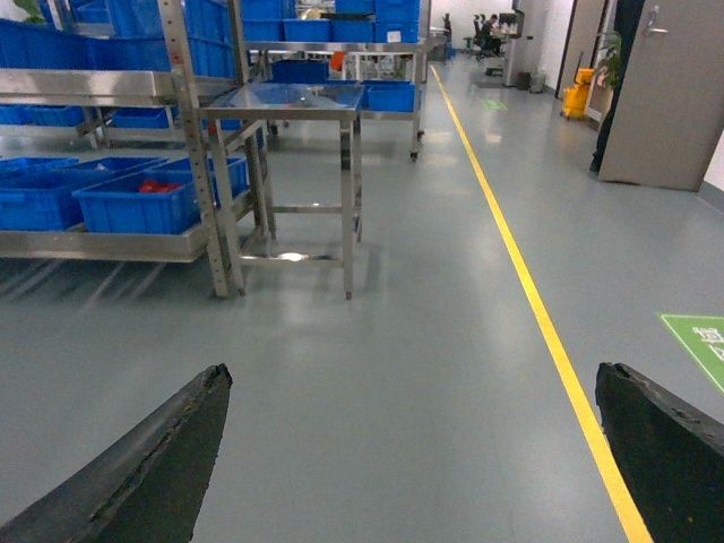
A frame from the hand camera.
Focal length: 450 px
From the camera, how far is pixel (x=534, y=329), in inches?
70.2in, roughly.
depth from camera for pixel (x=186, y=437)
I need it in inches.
Its depth is about 3.1in.
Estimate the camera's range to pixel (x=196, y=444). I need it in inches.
Roughly 3.3in.
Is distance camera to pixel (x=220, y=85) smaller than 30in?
no
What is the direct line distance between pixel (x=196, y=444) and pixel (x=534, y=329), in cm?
Best guess: 183.5cm.
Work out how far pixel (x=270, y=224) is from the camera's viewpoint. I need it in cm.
I'd estimate 243.1cm.
